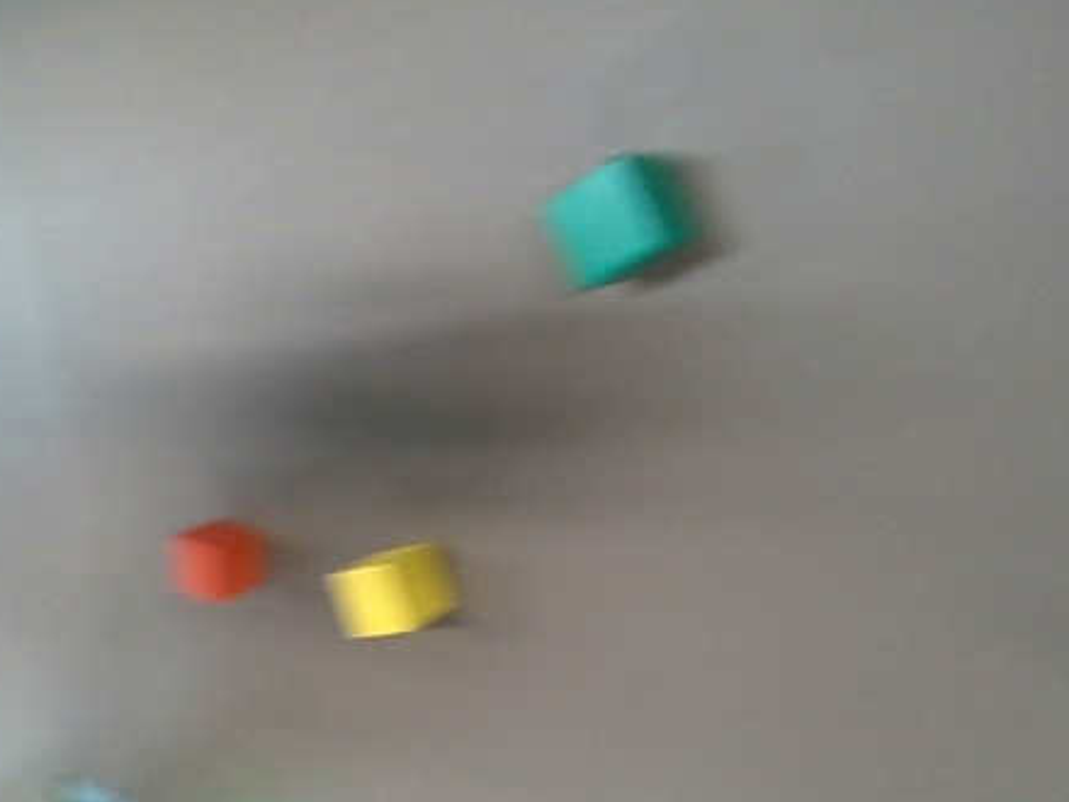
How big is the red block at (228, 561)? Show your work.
True size ≈ 7.8 cm
Edge pixels: (171, 561), (266, 561)
Size in pixels = 266 - 171 = 95 px
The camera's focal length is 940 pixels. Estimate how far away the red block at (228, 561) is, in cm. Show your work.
Distance = focal length * true size / size in pixels = 940 * 7.8 / 95 = 77.2 cm
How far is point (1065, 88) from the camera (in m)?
0.38
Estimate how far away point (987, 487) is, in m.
0.44
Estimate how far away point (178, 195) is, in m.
0.72
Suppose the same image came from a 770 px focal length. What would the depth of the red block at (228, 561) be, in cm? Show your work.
Distance = focal length * true size / size in pixels = 770 * 7.8 / 95 = 63.2 cm
